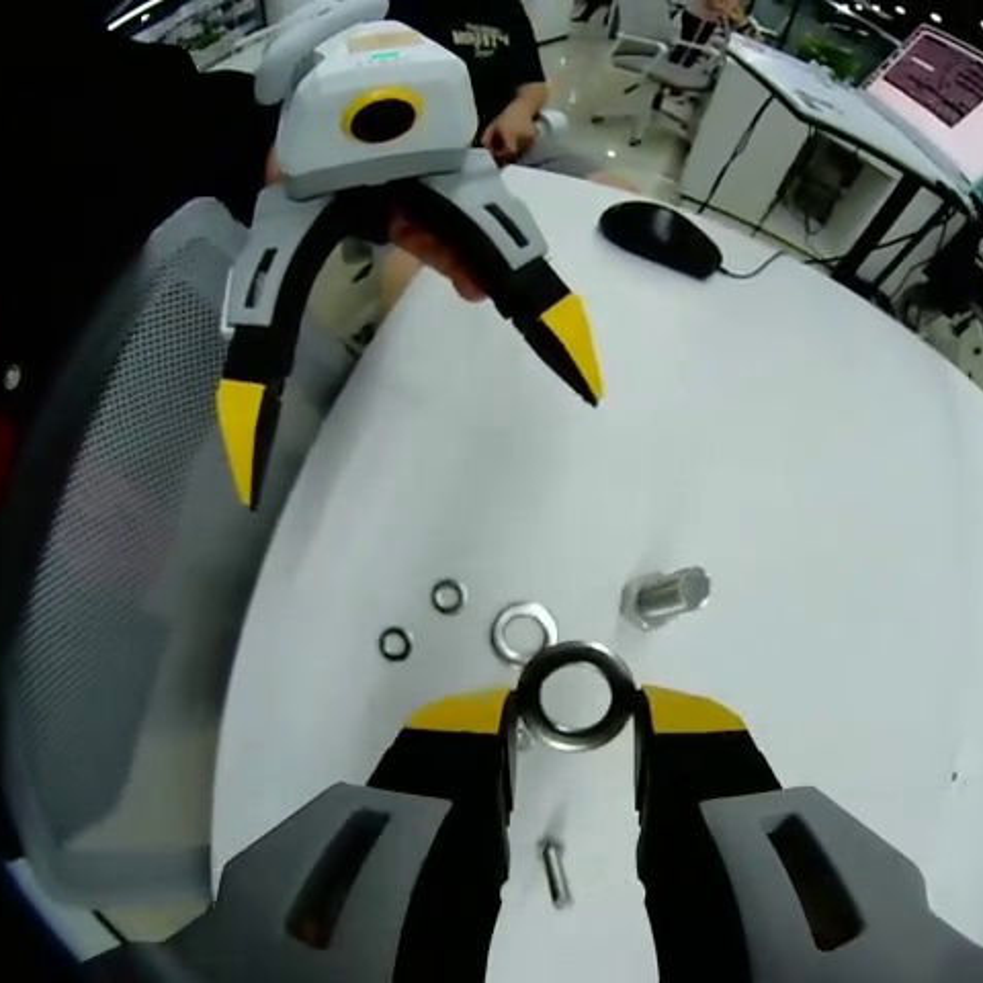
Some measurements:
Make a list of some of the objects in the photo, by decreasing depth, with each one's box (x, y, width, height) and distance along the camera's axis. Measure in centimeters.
- black computer mouse: [598, 201, 125, 78], 30.5 cm
- small silver screw: [623, 567, 88, 64], 20.0 cm

